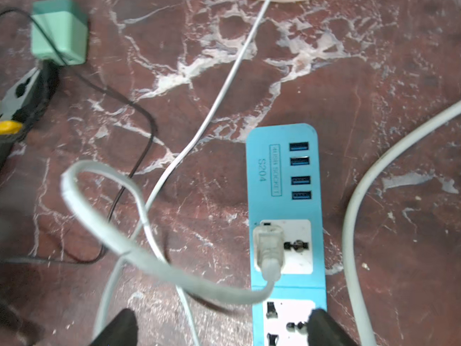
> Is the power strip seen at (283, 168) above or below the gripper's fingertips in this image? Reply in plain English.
The power strip seen at (283, 168) appears above the gripper's fingertips in the image.
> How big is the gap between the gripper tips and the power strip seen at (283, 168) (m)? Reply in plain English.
The power strip is located 0.103 m from the end effector's fingertips.
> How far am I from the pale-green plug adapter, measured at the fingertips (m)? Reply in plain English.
Measured from the fingertips, the pale-green plug adapter is 0.266 m away.
